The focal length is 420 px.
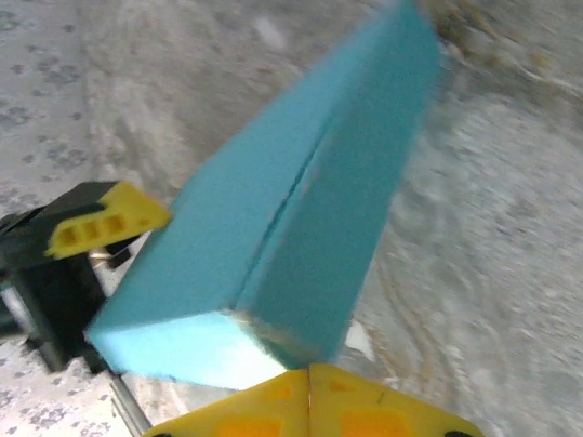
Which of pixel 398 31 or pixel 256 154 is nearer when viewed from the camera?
pixel 398 31

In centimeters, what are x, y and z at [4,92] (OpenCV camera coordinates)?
(-37.2, -16.3, 56.0)

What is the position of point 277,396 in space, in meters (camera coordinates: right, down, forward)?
(-0.003, 0.032, 0.076)

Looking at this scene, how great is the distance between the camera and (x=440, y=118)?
16.5cm

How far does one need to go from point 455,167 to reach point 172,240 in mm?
133

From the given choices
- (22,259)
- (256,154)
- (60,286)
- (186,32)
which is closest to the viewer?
(256,154)

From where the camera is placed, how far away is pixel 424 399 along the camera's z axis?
188mm

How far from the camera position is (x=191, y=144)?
347mm

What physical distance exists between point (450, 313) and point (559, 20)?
0.111 m

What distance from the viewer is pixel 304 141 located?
12.6cm

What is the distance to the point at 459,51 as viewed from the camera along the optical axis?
15.6 cm

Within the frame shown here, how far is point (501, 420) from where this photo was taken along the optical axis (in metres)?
0.159

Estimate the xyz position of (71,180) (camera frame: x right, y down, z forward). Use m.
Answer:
(-0.320, -0.056, 0.626)

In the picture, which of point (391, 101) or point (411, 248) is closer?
point (391, 101)

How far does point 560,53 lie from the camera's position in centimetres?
12.9

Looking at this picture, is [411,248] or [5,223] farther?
[5,223]

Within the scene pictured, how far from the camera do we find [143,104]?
423mm

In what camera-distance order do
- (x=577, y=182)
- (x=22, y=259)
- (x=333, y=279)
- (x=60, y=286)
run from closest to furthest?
1. (x=333, y=279)
2. (x=577, y=182)
3. (x=22, y=259)
4. (x=60, y=286)

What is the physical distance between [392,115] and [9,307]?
23.7cm

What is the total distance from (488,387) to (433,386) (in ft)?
0.090

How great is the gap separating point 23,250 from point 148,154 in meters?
0.218

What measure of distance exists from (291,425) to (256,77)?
23.1 centimetres

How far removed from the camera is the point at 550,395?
0.143m
